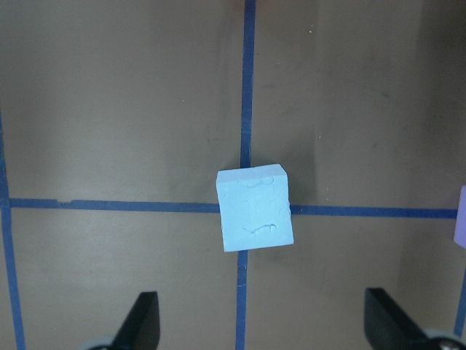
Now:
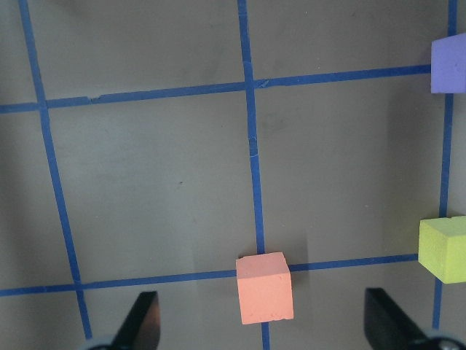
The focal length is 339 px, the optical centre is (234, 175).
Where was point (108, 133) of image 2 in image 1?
[77, 242]
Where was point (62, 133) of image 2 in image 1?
[25, 235]
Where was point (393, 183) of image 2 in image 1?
hidden
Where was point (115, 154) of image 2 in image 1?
[82, 264]
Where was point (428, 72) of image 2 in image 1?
[453, 218]
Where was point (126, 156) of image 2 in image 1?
[94, 268]
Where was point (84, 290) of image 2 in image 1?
out of view
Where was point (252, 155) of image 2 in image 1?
[239, 284]
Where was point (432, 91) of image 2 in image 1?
[456, 241]
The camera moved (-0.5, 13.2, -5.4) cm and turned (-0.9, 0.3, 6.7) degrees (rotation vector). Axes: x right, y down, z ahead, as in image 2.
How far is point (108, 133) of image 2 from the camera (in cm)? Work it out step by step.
In image 1: (77, 242)
Lens distortion: small
With the camera's turn undone = (77, 242) rotated by (0.9, -0.3, -6.7) degrees = (84, 255)
Shift in y = 255 - 133 = 122 px
Pixels from centre = 255 - 175 = 80 px
Depth = (focal length * move down - pixels from centre * move ahead) / shift = (339 * 13.2 - 80 * (-5.4)) / 122 = (4474.8 - (-432)) / 122 = 4906.8 / 122 = 40.2 cm
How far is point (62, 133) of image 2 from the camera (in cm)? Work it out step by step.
In image 1: (25, 235)
Lens distortion: small
With the camera's turn undone = (25, 235) rotated by (0.9, -0.3, -6.7) degrees = (31, 254)
Shift in y = 254 - 133 = 121 px
Pixels from centre = 254 - 175 = 79 px
Depth = (focal length * move down - pixels from centre * move ahead) / shift = (339 * 13.2 - 79 * (-5.4)) / 121 = (4474.8 - (-426.6)) / 121 = 4901.4 / 121 = 40.5 cm
